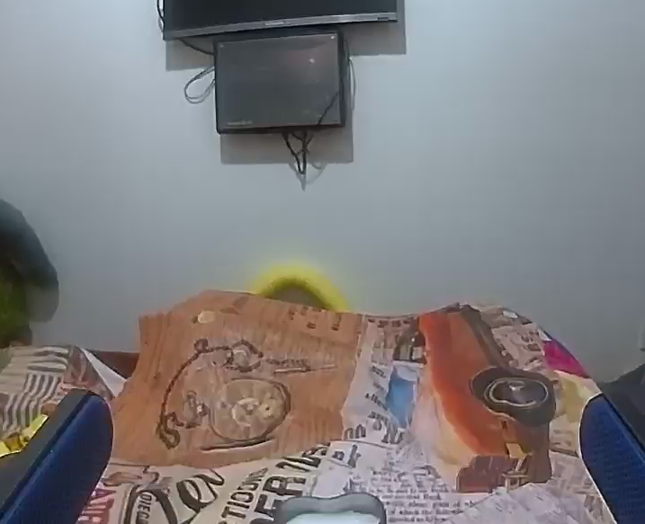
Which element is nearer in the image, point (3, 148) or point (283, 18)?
point (283, 18)

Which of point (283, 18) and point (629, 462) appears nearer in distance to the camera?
point (629, 462)

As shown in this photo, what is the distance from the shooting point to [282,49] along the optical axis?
1.538 meters

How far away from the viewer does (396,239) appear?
170.1 centimetres

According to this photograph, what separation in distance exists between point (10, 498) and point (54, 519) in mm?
13

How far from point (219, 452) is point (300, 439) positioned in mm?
121

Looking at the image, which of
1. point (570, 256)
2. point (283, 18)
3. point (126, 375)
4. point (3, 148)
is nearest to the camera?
point (126, 375)

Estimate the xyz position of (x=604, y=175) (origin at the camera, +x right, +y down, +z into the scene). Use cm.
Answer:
(87.5, -26.4, 156.2)

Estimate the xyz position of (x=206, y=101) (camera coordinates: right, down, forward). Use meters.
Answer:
(-0.368, -0.504, 1.680)

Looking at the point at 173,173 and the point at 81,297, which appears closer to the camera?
the point at 173,173

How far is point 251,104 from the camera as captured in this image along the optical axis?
1585 millimetres

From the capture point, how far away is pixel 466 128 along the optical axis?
62.67 inches

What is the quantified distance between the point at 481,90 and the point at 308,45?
0.532m

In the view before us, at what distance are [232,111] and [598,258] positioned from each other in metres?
1.230

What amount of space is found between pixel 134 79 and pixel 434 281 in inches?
46.25

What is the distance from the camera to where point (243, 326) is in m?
0.967

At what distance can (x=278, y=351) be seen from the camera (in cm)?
93.3

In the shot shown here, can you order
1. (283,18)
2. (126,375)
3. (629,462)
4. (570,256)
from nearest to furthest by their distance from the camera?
(629,462), (126,375), (283,18), (570,256)

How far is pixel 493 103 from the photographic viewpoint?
5.131ft

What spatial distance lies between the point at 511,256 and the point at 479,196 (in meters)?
0.216

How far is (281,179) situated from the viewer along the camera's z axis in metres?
1.704

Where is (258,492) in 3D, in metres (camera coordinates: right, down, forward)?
(-0.066, 0.237, 0.535)

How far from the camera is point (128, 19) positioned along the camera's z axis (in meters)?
1.650
